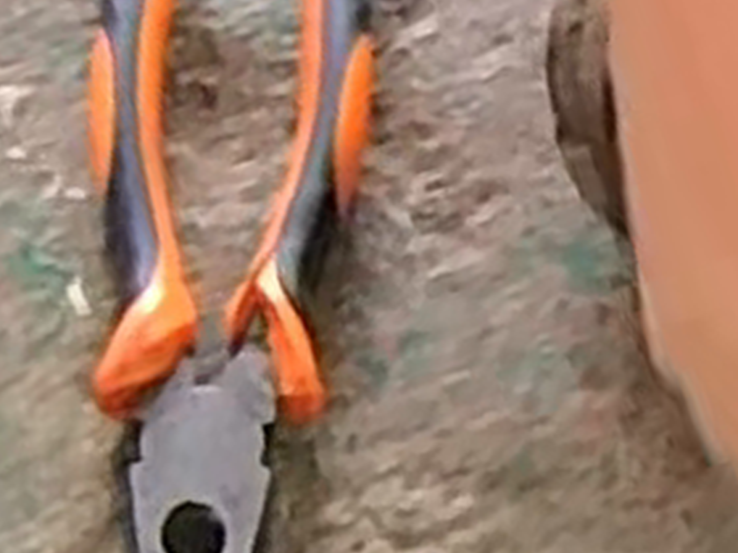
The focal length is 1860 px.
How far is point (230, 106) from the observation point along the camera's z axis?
0.463 meters

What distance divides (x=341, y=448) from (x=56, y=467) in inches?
2.52

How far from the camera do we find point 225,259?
442 mm

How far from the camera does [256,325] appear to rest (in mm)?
415

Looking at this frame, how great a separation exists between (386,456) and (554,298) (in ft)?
0.187

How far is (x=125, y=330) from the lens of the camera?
40.8 centimetres

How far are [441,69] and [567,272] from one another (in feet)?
0.206

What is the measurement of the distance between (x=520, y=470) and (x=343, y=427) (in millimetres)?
41

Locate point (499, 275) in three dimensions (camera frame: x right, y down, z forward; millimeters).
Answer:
(31, 0, 444)

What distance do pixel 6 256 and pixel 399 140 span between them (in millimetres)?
99

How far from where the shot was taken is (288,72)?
0.466 m

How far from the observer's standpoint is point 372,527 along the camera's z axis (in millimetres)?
416

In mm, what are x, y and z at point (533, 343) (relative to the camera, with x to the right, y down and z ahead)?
(39, 16, 436)

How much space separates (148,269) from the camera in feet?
1.364

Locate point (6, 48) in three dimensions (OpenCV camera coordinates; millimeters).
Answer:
(-91, -57, 467)

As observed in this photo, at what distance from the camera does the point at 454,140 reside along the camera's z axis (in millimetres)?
459

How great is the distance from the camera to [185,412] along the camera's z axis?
40.4cm

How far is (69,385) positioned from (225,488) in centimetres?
5.2
